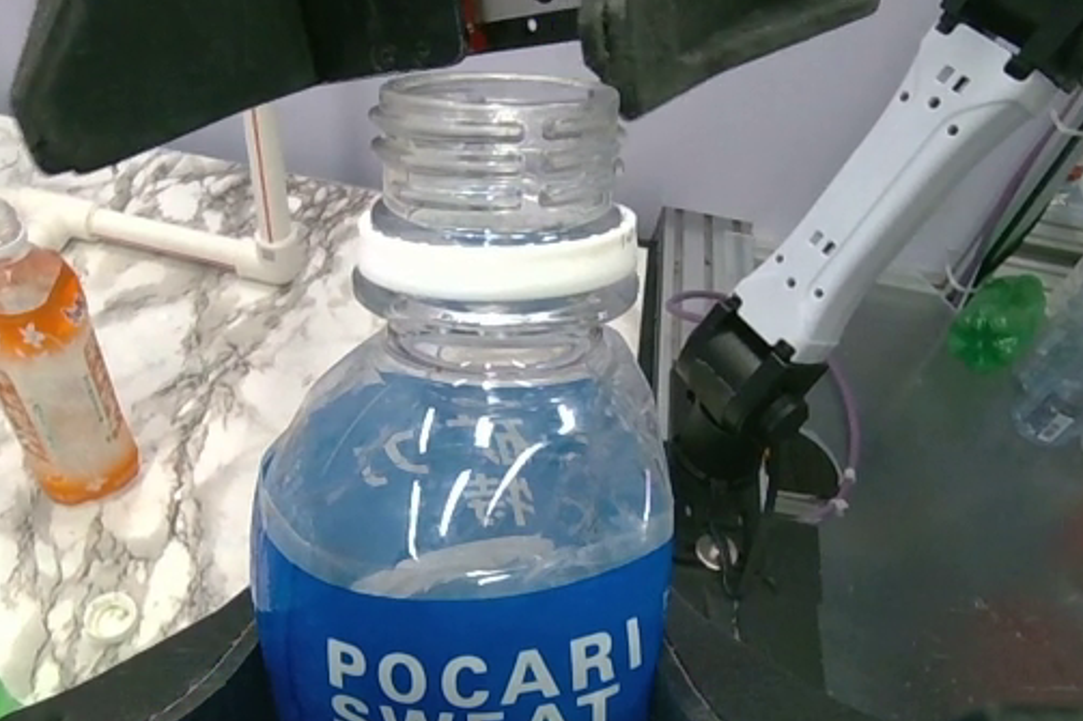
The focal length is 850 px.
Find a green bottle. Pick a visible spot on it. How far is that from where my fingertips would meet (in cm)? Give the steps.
Where the fingertips would meet: at (468, 565), depth: about 14.9 cm
Green bottle: at (1000, 323), depth: about 73.9 cm
Forward = object depth - fingertip depth = 73.9 - 14.9 = 59.0 cm
Right of the fingertips: about 44.3 cm
Down from the fingertips: about -13.8 cm
Total distance = sqrt(forward^2 + right^2 + down^2) = sqrt(59.0^2 + 44.3^2 + (-13.8)^2) = 75.1 cm
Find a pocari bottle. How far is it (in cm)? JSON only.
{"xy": [463, 532], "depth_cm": 8.5}
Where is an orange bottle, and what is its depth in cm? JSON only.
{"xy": [18, 308], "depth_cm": 43.7}
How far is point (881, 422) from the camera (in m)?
0.713
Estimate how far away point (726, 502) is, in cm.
62.6
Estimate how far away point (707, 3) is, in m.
0.103
